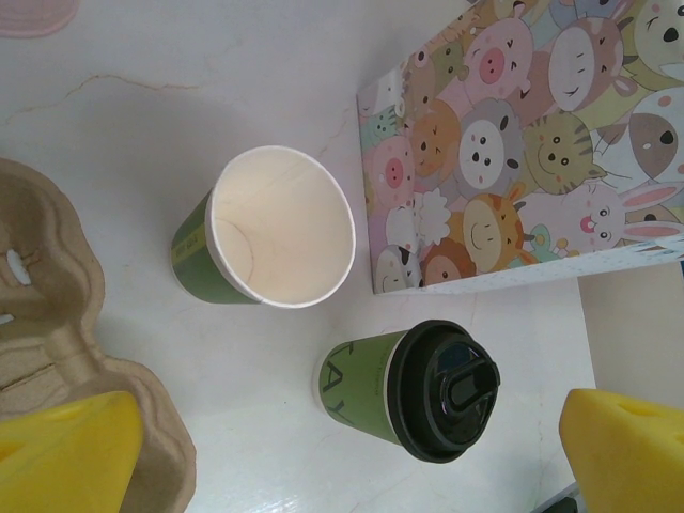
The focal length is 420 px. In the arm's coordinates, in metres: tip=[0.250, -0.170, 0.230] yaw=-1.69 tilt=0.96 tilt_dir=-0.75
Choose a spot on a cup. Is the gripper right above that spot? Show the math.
Cup: at (417, 389)
Going straight down, the gripper lands at: (140, 392)
Offset right in the image ≈ 0.134 m
Offset up in the image ≈ 0.000 m
Image right, in the arm's axes = (cos(yaw), sin(yaw)) = (cos(-1.69), sin(-1.69)) = (-0.119, -0.993)
Image up, in the arm's axes = (-sin(yaw), cos(yaw)) = (0.993, -0.119)
Move = offset right * image right + offset up * image up = 0.134 * (-0.119, -0.993) + 0.000 * (0.993, -0.119) = (-0.016, -0.133) m
New position = tip + move = (0.250, -0.170) + (-0.016, -0.133) = (0.234, -0.303) m
Length of the move = sqrt((-0.016)^2 + (-0.133)^2) = 0.134 m
Lined up (within 0.02 m)? 0.134 >= 0.02, so no
